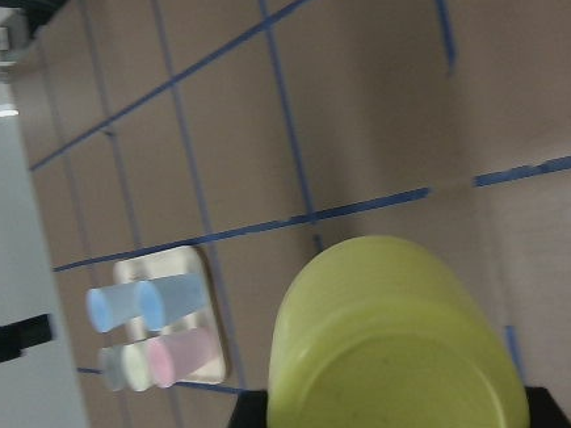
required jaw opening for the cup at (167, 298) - 6 cm
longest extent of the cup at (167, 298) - 10 cm
